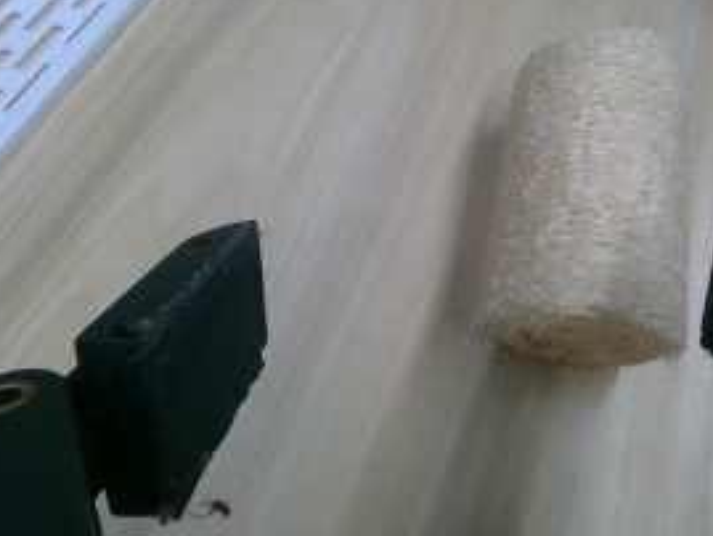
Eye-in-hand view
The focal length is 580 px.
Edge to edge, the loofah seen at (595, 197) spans 4.4 cm.
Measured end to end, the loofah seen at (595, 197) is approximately 8.3 cm.
